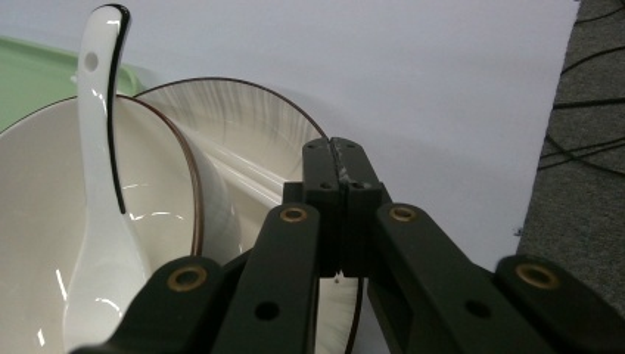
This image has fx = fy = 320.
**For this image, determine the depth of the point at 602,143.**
78 centimetres

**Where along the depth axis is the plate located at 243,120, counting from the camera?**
16 centimetres

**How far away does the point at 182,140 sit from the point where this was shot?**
10 centimetres

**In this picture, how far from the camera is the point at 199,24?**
23 centimetres

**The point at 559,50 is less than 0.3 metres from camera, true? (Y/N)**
Y

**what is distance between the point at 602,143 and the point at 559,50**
87 centimetres

